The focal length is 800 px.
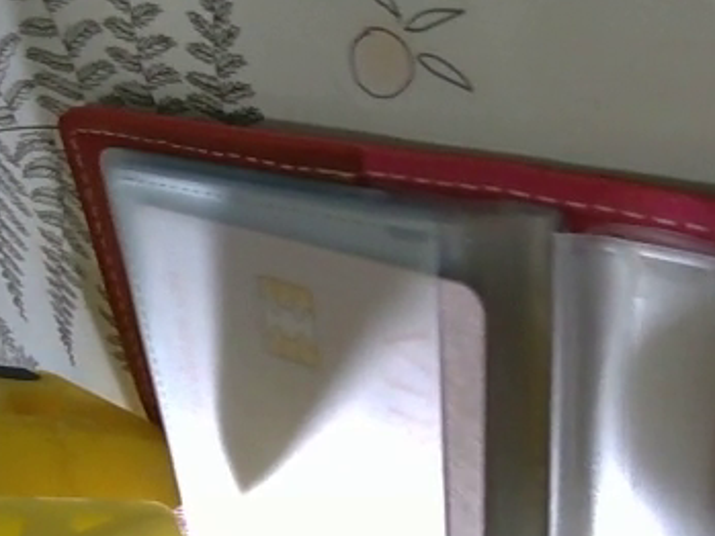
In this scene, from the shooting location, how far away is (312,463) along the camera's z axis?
110 mm

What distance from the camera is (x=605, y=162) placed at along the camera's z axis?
7.7cm

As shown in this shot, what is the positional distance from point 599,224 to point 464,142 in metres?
0.02

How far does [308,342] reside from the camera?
0.10 metres

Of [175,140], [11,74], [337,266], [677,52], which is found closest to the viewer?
[677,52]

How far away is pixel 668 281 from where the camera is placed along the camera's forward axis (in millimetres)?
74

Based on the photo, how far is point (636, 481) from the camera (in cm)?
8.4

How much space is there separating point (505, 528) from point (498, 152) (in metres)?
0.04

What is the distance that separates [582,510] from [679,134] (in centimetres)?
4.3

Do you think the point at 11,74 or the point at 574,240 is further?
the point at 11,74

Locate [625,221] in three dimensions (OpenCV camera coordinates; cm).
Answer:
(2.5, -0.4, 7.6)

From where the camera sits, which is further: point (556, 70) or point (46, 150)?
point (46, 150)

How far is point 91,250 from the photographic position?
0.15 meters

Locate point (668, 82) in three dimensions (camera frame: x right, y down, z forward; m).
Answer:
(0.027, -0.016, 0.071)

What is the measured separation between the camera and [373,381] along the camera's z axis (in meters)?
0.09

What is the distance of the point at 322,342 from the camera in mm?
98

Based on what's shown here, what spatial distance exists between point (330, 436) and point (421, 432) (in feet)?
0.06

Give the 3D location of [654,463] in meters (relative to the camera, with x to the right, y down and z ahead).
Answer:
(0.030, 0.020, 0.082)

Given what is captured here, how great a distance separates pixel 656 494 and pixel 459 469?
21 mm

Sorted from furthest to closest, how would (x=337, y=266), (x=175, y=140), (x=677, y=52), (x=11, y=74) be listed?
1. (x=11, y=74)
2. (x=175, y=140)
3. (x=337, y=266)
4. (x=677, y=52)

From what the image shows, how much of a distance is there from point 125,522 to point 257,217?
5.3 centimetres

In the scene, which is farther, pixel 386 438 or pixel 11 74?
pixel 11 74

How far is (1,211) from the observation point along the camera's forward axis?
165 mm
